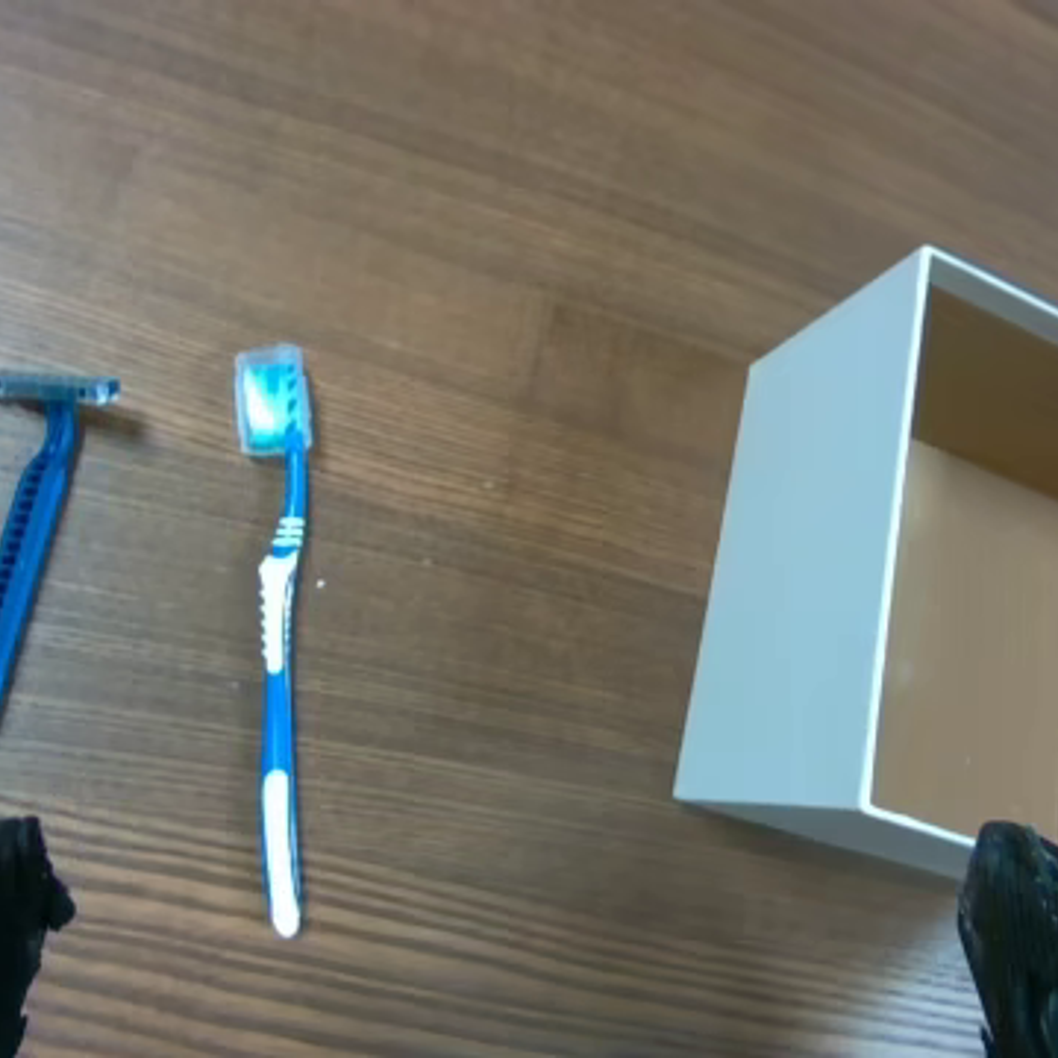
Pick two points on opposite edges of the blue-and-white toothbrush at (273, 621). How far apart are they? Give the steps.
Real size ≈ 18.4 cm
Edge pixels: (273, 348), (273, 927)
Apparent size = 927 − 348 = 579 px
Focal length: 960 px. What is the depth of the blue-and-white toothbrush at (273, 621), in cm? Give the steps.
Depth = focal length × real size / apparent size = 960 × 18.4 / 579 = 30.5 cm
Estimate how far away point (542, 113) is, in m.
0.40
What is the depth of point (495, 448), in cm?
35.4
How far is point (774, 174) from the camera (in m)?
0.43
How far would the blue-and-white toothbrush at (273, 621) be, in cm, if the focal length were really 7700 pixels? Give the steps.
Depth = focal length × real size / apparent size = 7700 × 18.4 / 579 = 244.7 cm
